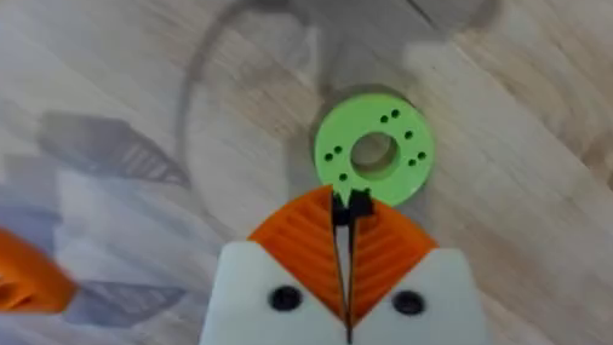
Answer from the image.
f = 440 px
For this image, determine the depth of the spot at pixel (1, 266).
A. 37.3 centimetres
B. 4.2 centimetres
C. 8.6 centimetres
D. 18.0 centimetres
D
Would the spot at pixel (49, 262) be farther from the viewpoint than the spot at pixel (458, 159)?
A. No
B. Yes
A
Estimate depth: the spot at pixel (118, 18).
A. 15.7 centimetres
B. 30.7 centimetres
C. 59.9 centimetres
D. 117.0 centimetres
B
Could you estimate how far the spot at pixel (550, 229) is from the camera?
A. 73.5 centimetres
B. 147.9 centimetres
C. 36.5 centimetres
C
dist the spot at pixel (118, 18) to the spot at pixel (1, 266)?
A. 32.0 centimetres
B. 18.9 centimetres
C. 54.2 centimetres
B
